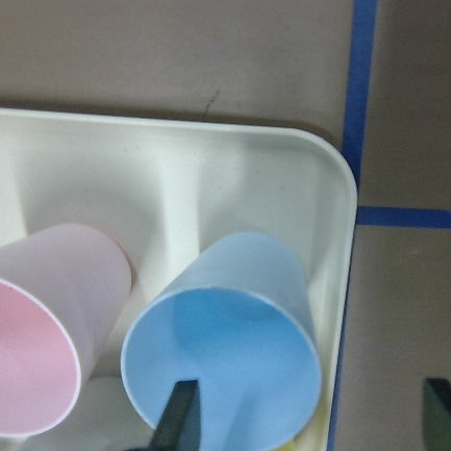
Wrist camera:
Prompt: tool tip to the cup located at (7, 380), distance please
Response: 0.13 m

